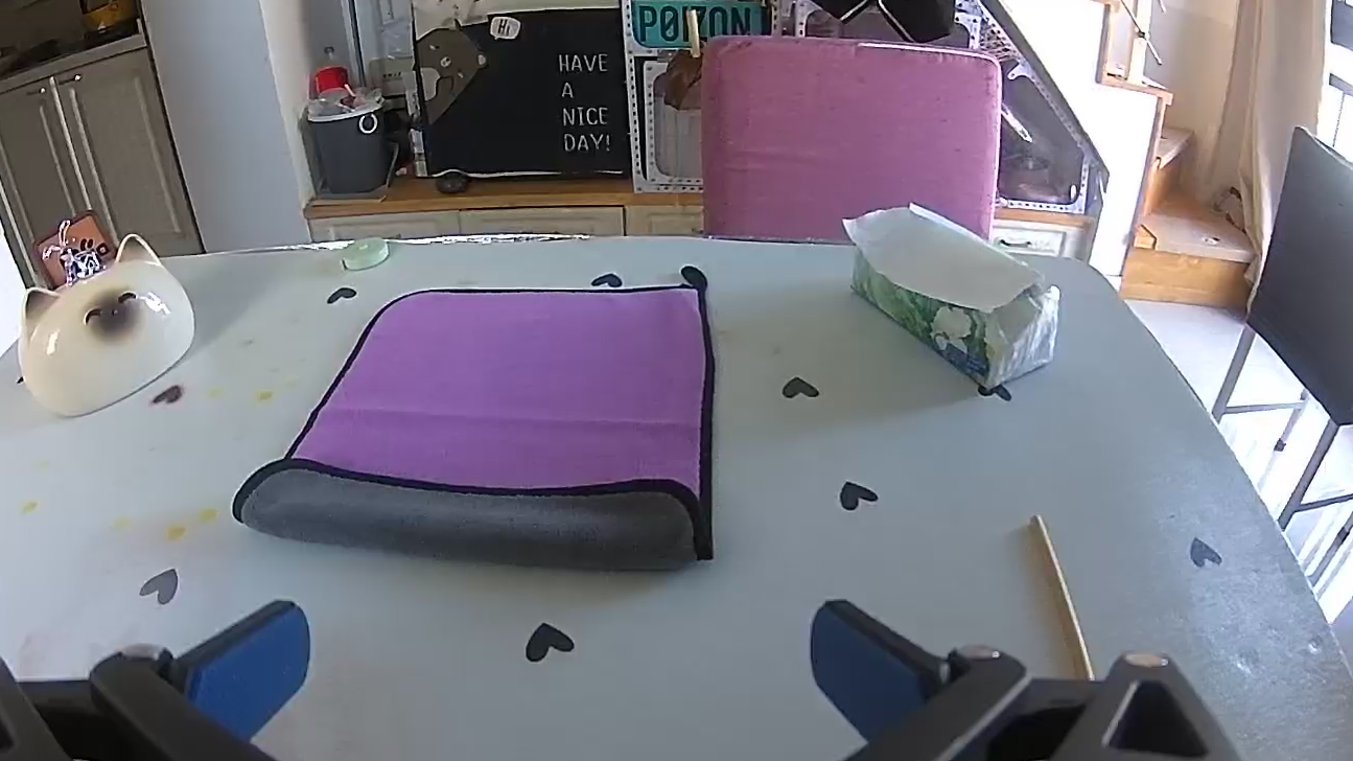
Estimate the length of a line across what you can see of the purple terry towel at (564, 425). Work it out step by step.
Actual size ~ 29.2 cm
Edges: (307, 422), (709, 427)
Size in the image = sqrt((709 - 307)**2 + (427 - 422)**2) = 402 px
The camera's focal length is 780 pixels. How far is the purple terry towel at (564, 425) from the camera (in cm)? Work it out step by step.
Distance = focal length * actual size / size in the image = 780 * 29.2 / 402 = 56.7 cm
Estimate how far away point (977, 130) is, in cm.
163.2
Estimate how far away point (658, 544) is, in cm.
42.1
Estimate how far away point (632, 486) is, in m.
0.457
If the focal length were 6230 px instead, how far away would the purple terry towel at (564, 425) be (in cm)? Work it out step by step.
Distance = focal length * actual size / size in the image = 6230 * 29.2 / 402 = 452.5 cm
